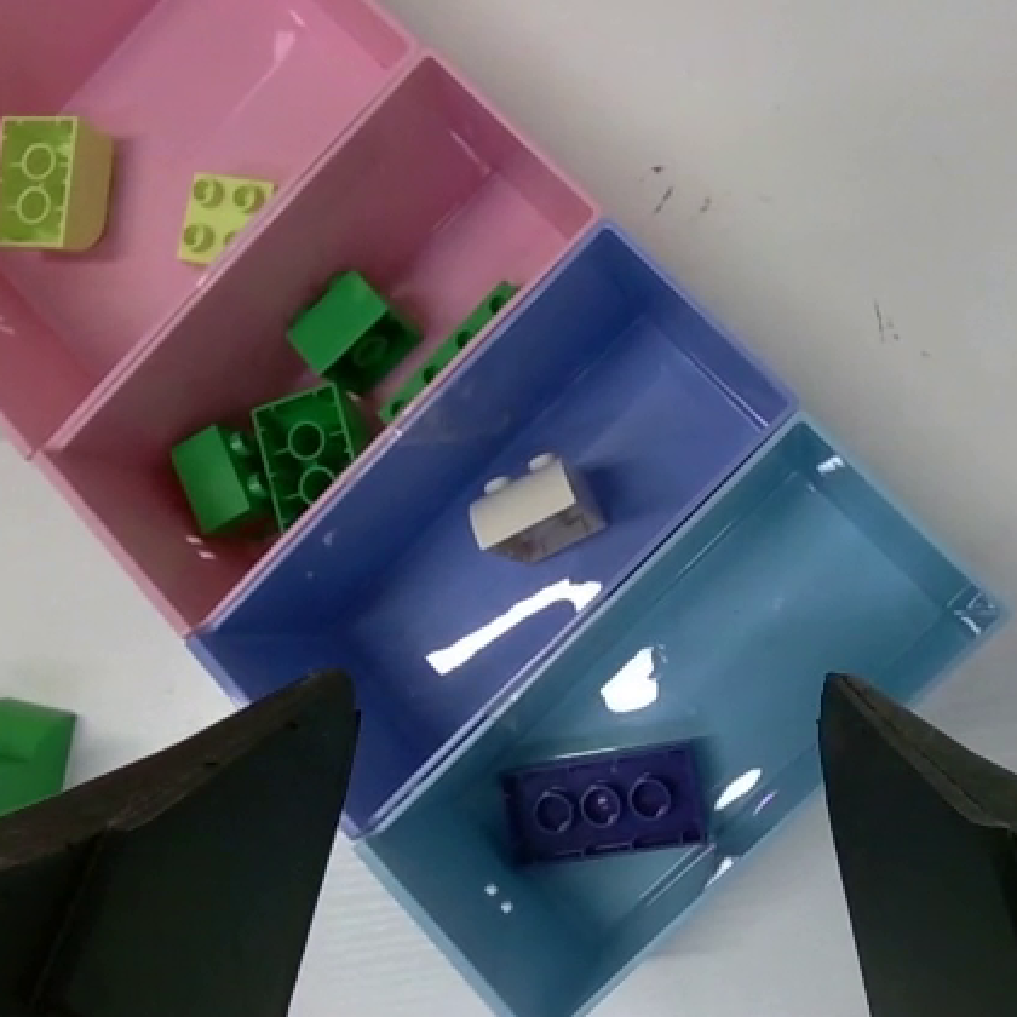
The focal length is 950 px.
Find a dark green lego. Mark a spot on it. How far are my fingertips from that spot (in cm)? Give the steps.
Where the fingertips would meet: pixel (581, 696), depth: about 14.9 cm
Dark green lego: pixel (347, 337), depth: about 30.4 cm
Forward = object depth - fingertip depth = 30.4 - 14.9 = 15.5 cm
Right of the fingertips: about -8.1 cm
Down from the fingertips: about -9.5 cm
Straight-line distance = sqrt(forward^2 + right^2 + down^2) = sqrt(15.5^2 + (-8.1)^2 + (-9.5)^2) = 19.9 cm
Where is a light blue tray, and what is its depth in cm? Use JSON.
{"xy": [800, 579], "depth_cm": 30.8}
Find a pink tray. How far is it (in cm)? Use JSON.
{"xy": [223, 85], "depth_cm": 35.0}
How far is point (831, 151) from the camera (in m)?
0.318
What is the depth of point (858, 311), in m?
0.314
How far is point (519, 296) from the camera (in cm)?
25.7
